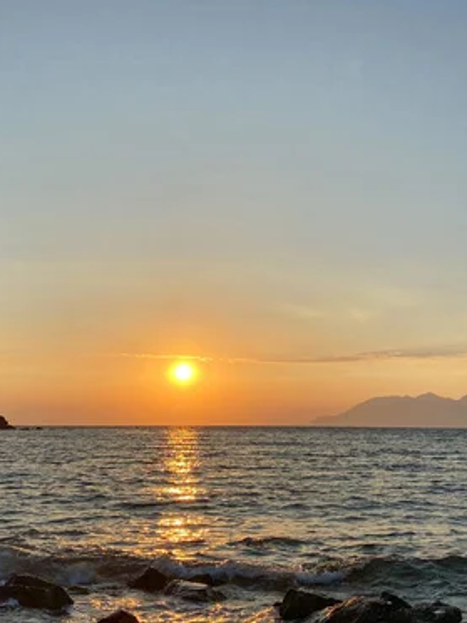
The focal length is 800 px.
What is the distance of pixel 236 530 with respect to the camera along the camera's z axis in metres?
30.0

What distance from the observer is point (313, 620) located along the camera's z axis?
16.3 metres

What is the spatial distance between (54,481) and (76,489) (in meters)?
6.88

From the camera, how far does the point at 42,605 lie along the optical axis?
1797 cm

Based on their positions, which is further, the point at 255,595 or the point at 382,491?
the point at 382,491

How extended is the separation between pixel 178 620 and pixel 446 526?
16382mm

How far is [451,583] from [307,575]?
12.1 feet

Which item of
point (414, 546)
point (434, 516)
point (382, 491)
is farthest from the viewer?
point (382, 491)

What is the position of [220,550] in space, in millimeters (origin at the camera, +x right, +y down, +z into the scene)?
(-407, 7369, 25355)

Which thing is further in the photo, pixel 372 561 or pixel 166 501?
pixel 166 501

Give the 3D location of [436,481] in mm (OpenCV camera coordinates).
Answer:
(13035, 10901, 52046)

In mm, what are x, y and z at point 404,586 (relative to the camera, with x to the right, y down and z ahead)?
(4321, 6939, 20690)

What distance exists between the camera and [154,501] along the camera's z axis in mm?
39559

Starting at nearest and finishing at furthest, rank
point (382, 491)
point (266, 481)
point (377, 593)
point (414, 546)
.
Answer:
point (377, 593) → point (414, 546) → point (382, 491) → point (266, 481)

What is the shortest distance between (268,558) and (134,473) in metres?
38.3

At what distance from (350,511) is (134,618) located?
65.1 feet

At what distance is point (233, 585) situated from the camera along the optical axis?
69.2 feet

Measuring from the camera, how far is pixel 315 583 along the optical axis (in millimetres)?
21068

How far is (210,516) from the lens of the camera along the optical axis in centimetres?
3375

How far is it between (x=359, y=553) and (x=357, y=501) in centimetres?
1470

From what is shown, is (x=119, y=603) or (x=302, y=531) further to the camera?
(x=302, y=531)

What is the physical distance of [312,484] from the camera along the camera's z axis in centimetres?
4924

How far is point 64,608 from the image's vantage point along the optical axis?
18.0 meters
